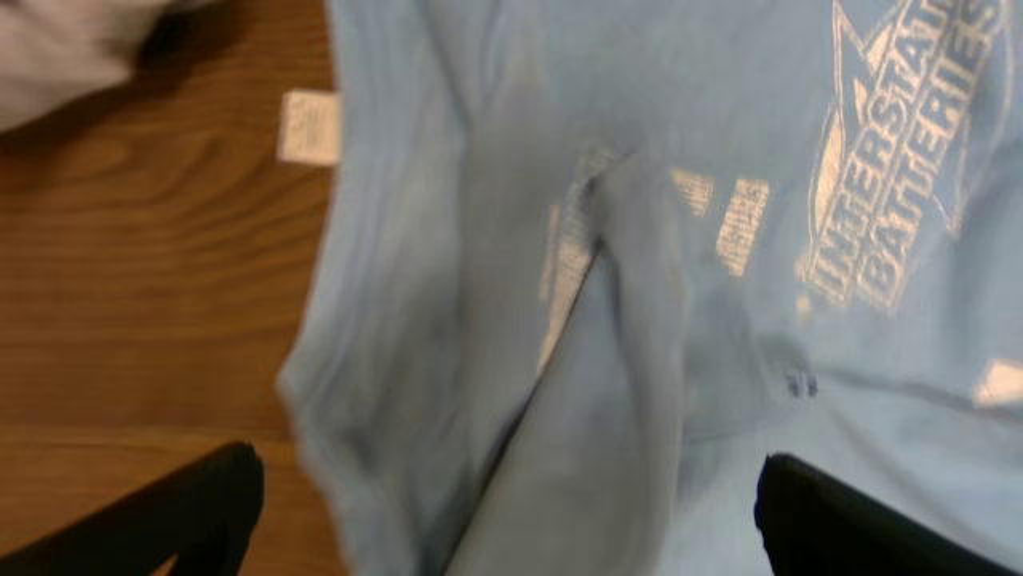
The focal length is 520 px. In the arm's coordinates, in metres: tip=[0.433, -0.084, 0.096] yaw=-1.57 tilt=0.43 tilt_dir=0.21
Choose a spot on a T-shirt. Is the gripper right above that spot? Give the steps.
T-shirt: at (668, 274)
Going straight down, the gripper lands at: (536, 366)
Offset right in the picture ≈ 0.049 m
Offset up in the picture ≈ 0.036 m
Picture right, in the arm's axes = (cos(yaw), sin(yaw)) = (cos(-1.57), sin(-1.57)) = (0.001, -1.000)
Picture up, in the arm's axes = (-sin(yaw), cos(yaw)) = (1.000, 0.001)
Move = offset right · picture right + offset up · picture up = 0.049 · (0.001, -1.000) + 0.036 · (1.000, 0.001) = (0.036, -0.049) m
Goal = tip + move = (0.433, -0.084) + (0.036, -0.049) = (0.469, -0.133) m
Distance to move = √(0.036² + (-0.049)²) = 0.061 m
Lined up (within 0.02 m)? 0.061 ≥ 0.02, so no
